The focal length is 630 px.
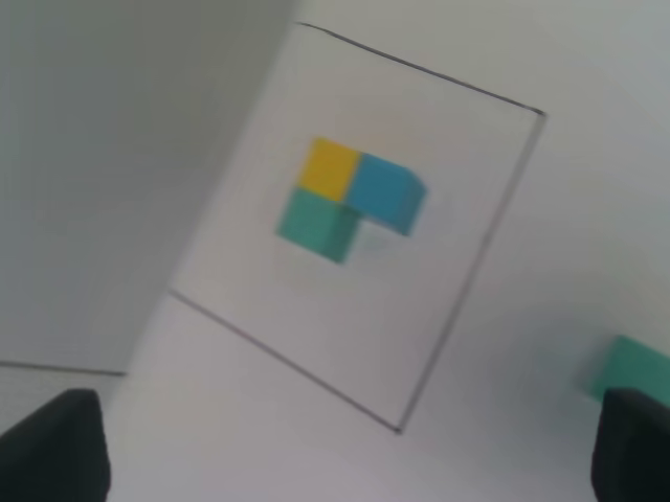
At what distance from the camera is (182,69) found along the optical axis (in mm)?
478

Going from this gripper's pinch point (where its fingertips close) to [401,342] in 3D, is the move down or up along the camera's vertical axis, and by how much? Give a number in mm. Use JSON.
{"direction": "down", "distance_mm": 33}

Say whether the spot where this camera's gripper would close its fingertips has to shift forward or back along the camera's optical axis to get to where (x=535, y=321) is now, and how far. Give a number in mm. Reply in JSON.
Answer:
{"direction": "forward", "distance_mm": 298}

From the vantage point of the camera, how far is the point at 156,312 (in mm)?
536

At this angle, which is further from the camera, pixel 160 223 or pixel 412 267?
pixel 160 223

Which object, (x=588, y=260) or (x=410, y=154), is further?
(x=410, y=154)

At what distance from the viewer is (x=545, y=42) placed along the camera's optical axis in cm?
44.0

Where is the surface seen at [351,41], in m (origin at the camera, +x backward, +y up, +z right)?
(-0.496, 0.166, 0.008)

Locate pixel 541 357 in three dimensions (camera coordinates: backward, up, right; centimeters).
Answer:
(-41.8, -6.7, 13.1)

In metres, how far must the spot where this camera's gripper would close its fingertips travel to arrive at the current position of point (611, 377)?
0.303

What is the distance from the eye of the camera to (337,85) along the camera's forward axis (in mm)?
502

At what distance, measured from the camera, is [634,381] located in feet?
1.222

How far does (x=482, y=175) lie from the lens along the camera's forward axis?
44.6 cm

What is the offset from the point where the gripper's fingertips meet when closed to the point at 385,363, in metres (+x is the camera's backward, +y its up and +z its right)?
(-0.334, -0.048, 0.029)

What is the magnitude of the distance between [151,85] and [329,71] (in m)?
0.137

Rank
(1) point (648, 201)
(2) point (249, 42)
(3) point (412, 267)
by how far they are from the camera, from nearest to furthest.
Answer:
(1) point (648, 201) < (3) point (412, 267) < (2) point (249, 42)

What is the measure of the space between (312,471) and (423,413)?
0.313 feet

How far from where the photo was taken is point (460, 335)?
1.443 feet

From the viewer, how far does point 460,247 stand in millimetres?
447

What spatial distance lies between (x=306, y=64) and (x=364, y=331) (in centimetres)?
22.1

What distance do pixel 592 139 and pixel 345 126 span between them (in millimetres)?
180

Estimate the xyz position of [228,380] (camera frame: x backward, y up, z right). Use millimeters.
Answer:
(-504, -99, -89)

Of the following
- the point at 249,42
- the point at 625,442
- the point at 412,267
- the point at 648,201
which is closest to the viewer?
the point at 625,442

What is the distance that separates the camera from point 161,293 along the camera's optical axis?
53.6cm

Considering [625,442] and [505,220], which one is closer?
[625,442]

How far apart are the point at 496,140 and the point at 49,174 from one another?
1.002 feet

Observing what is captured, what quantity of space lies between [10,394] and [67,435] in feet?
1.467
